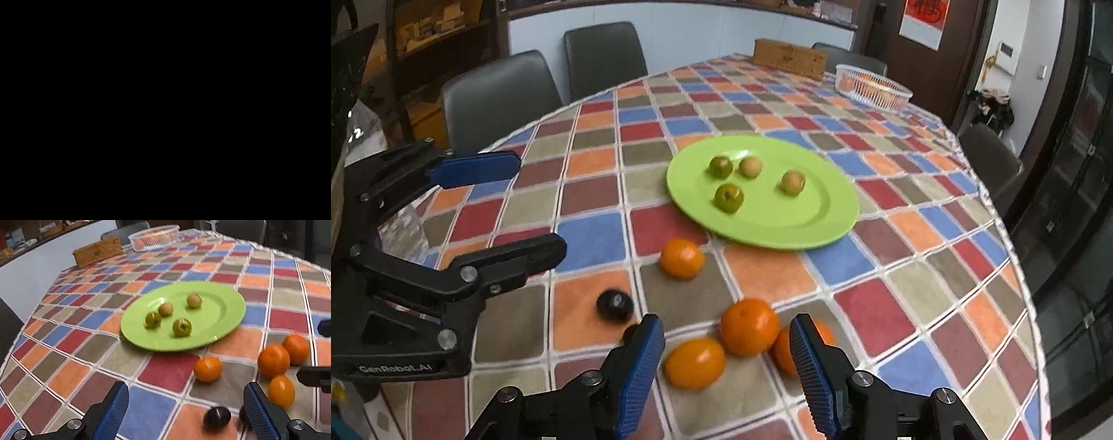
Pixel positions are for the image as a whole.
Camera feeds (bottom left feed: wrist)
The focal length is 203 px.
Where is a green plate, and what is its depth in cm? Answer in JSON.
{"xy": [221, 307], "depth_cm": 36.1}
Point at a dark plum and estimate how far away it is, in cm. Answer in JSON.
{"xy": [217, 419], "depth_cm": 17.6}
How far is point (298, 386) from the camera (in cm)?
20.8
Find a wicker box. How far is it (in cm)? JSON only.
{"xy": [98, 251], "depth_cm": 89.2}
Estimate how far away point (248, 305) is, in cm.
36.3
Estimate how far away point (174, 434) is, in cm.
19.1
